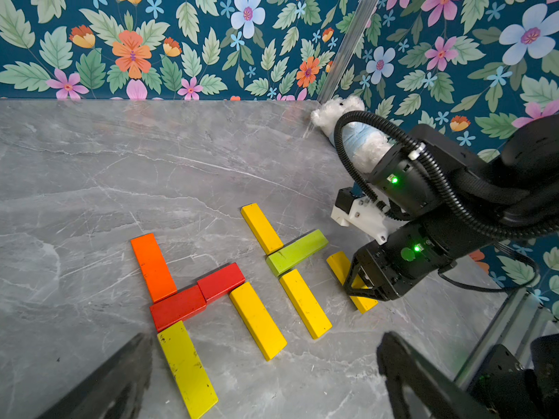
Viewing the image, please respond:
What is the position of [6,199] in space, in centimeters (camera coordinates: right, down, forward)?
(-36.0, -1.2, 29.4)

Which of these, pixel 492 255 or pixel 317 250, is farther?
pixel 492 255

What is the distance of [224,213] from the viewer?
0.40m

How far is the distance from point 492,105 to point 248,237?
1.961ft

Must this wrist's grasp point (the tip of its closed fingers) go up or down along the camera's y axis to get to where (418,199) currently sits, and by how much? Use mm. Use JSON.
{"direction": "up", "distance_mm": 60}

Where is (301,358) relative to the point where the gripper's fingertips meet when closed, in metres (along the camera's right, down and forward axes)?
(0.031, 0.132, 0.211)

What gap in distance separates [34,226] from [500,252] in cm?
89.9

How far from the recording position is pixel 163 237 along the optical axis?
1.108 ft

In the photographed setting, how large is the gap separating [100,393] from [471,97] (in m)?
0.75

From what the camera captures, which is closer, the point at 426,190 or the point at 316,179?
the point at 426,190

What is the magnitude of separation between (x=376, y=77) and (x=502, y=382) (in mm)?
698

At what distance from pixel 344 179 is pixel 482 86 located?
1.140ft

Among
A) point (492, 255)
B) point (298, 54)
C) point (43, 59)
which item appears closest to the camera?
point (43, 59)

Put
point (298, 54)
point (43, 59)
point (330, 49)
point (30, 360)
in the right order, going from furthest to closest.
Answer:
1. point (330, 49)
2. point (298, 54)
3. point (43, 59)
4. point (30, 360)

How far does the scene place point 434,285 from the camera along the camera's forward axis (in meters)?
0.47

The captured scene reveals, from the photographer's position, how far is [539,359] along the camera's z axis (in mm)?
287

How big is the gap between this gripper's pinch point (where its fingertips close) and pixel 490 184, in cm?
20.9

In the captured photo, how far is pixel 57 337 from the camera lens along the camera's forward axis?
23.4 centimetres

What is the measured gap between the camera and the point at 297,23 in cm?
61.9

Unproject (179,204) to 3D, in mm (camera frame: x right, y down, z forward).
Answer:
(-166, -8, 380)

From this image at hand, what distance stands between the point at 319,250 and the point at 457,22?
578mm

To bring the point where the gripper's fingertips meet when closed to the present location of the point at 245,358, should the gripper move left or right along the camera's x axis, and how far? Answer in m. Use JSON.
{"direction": "left", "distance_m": 0.038}

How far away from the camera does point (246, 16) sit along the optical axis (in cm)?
53.9

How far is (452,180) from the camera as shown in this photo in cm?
20.9

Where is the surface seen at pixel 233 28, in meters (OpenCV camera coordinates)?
(-0.107, -0.393, 0.541)

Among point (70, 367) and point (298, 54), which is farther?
point (298, 54)

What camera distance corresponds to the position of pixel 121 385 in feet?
0.23
